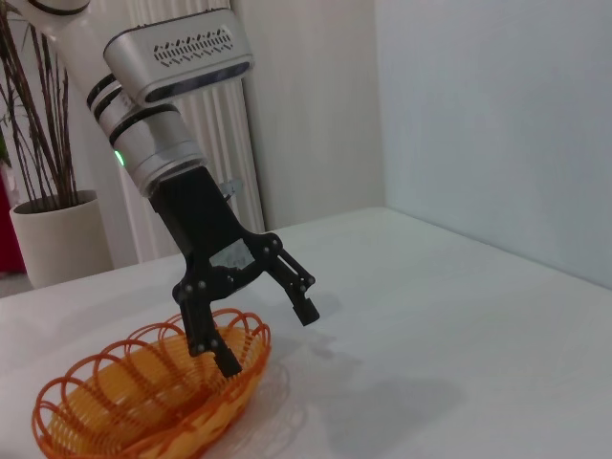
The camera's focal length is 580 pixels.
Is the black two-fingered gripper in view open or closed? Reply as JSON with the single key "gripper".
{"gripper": "open"}

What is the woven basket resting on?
The basket is resting on a white, table-like surface.

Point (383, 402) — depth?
39.8 cm.

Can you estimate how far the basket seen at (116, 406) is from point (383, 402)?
18.3 cm.

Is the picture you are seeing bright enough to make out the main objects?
Yes, the scene is lit well enough to make out the main objects, though the image is a little soft.

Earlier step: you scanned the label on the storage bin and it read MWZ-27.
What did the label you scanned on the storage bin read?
MWZ-27

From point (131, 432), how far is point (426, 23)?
54.4 cm.

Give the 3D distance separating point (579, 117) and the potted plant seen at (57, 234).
179.0 cm.

